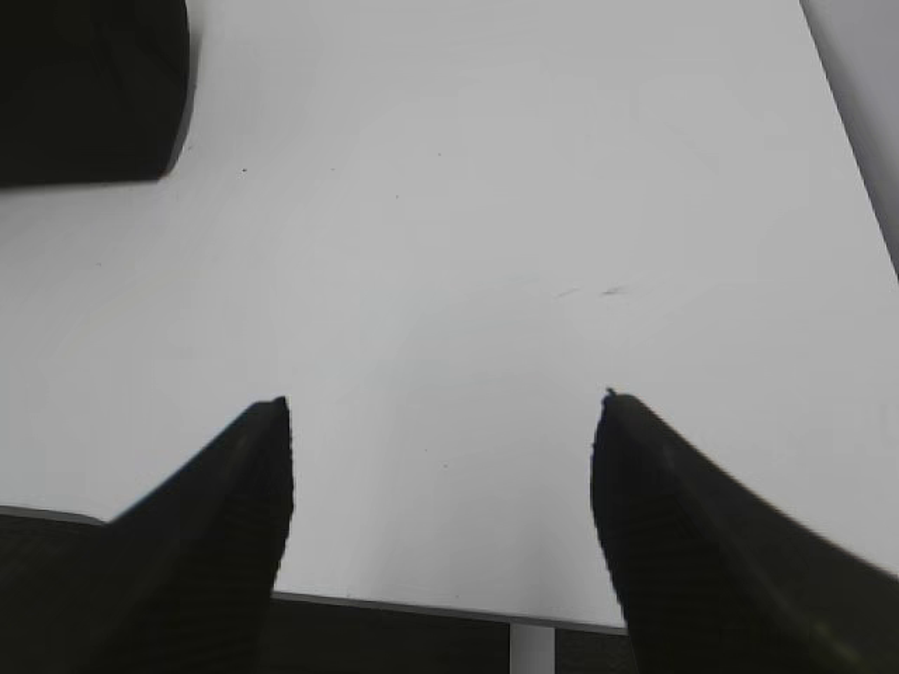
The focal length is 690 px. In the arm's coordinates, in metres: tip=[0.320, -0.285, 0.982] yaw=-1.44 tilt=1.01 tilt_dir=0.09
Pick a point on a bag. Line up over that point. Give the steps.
Bag: at (90, 87)
Where the gripper would land: (411, 649)
Gap right in the image: about -0.184 m
Gap up in the image: about 0.277 m
Image right, in the arm's axes = (cos(yaw), sin(yaw)) = (cos(-1.44), sin(-1.44)) = (0.130, -0.991)
Image up, in the arm's axes = (-sin(yaw), cos(yaw)) = (0.991, 0.130)
Move = gap right * image right + gap up * image up = -0.184 * (0.130, -0.991) + 0.277 * (0.991, 0.130) = (0.251, 0.218) m
Goal = tip + move = (0.320, -0.285) + (0.251, 0.218) = (0.571, -0.067) m
Length of the move = sqrt(0.251^2 + 0.218^2) = 0.332 m
Lined up already (within 0.02 m)? 0.332 >= 0.02, so no
